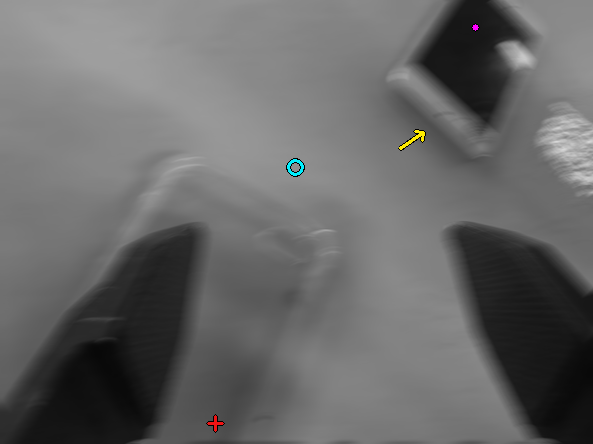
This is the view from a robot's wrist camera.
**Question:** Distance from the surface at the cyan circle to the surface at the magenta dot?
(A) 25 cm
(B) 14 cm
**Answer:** B

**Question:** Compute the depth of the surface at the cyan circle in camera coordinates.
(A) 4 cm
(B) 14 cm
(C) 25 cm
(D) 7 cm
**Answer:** B

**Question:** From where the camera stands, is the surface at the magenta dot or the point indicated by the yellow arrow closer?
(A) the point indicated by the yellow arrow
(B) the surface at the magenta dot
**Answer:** A

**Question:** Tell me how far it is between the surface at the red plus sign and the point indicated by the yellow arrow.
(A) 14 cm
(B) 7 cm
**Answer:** A

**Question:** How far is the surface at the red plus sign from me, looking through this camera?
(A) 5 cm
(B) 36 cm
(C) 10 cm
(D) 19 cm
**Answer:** C

